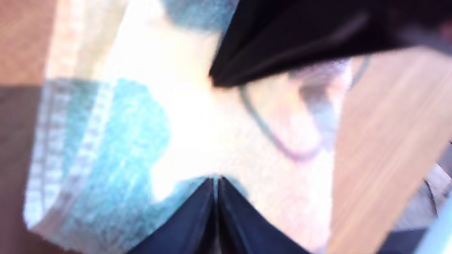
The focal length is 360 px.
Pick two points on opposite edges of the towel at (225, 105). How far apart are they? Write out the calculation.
Actual size ≈ 12.7 cm
Endpoints: (46, 82), (338, 121)
Apparent size = √((338 - 46)² + (121 - 82)²) = 295 px
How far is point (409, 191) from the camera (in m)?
0.20
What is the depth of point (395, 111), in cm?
21.8
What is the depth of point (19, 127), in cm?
16.2
